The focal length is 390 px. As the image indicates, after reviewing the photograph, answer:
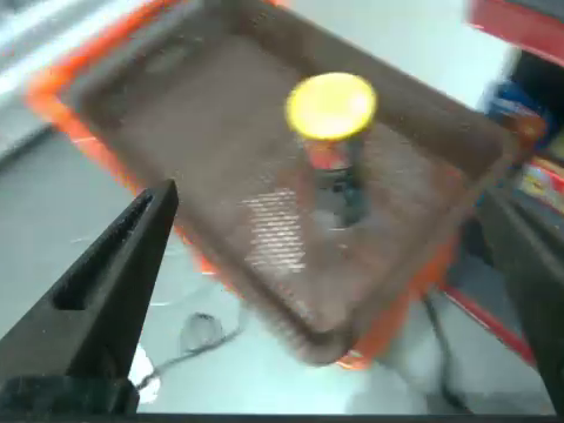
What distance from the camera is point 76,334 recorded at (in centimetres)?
7.6

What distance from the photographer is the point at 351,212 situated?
46.6 cm

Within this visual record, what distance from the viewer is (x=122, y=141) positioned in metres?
0.63

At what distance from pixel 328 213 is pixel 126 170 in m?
0.28

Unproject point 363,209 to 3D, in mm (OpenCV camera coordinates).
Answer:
(110, -2, 517)

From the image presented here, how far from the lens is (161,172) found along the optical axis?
0.61 m

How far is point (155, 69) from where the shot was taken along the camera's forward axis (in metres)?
0.68

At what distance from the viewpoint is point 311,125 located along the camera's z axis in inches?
13.61

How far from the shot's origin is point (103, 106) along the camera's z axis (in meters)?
0.66

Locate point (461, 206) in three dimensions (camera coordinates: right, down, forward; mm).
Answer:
(232, -7, 490)

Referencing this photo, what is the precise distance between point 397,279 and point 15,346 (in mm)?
412

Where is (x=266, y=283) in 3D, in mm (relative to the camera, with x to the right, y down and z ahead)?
(-20, 94, 503)

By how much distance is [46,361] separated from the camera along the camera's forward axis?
71 millimetres

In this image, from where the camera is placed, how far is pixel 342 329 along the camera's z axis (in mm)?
445
